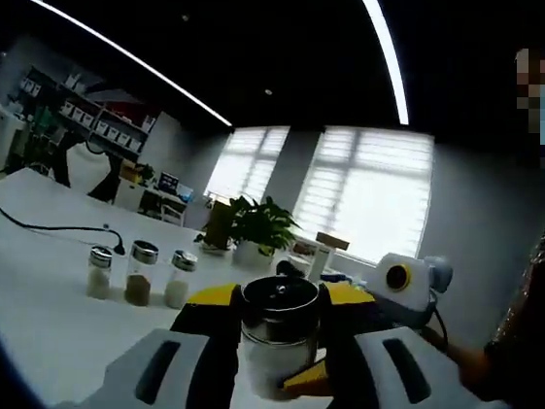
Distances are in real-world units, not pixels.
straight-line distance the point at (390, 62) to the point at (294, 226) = 2.26 metres.
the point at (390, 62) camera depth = 1.22 metres.
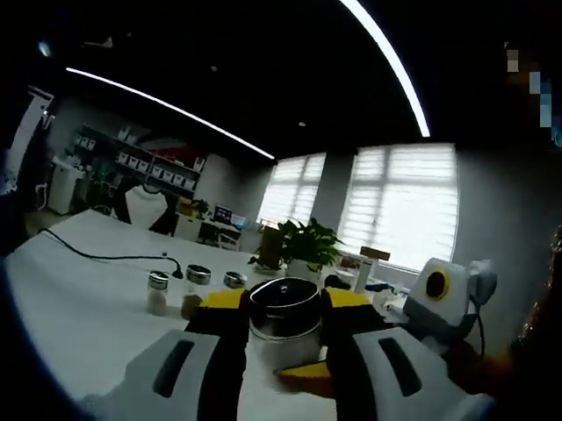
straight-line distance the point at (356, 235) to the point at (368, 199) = 0.54 metres.
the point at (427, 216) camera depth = 1.77 metres.
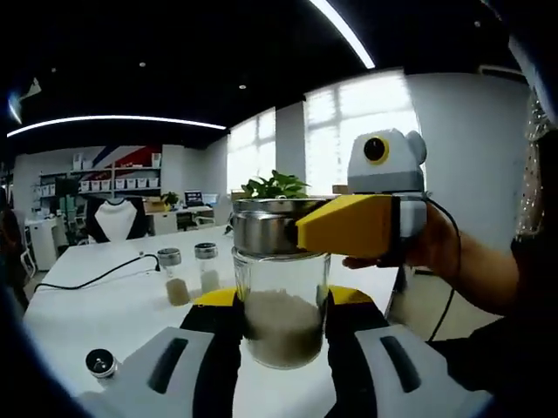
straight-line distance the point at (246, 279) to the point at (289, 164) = 2.92 metres.
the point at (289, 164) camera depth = 2.90 metres.
